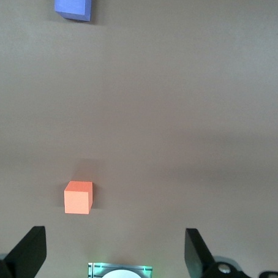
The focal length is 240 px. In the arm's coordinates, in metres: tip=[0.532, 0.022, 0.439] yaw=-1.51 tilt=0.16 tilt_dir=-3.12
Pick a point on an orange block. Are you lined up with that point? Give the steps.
Orange block: pixel (77, 197)
Going straight down, the gripper lands at: (127, 121)
Gap right in the image: about -0.127 m
Gap up in the image: about -0.180 m
Image right, in the arm's axes = (cos(yaw), sin(yaw)) = (cos(-1.51), sin(-1.51)) = (0.061, -0.998)
Image up, in the arm's axes = (-sin(yaw), cos(yaw)) = (0.998, 0.061)
Move = gap right * image right + gap up * image up = -0.127 * (0.061, -0.998) + (-0.180) * (0.998, 0.061) = (-0.187, 0.116) m
Goal = tip + move = (0.532, 0.022) + (-0.187, 0.116) = (0.345, 0.138) m
Length of the move = sqrt((-0.187)^2 + 0.116^2) = 0.220 m
Lined up (within 0.02 m)? 0.220 >= 0.02, so no
